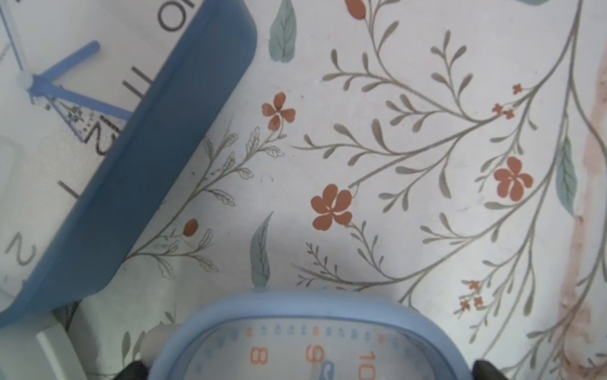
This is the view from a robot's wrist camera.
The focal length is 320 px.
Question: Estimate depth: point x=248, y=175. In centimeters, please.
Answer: ~14.4cm

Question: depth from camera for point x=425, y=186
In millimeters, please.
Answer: ~137mm

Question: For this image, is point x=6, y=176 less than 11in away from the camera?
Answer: yep

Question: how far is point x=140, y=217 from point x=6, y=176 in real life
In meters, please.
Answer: ~0.047m

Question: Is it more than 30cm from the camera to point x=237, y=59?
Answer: nope

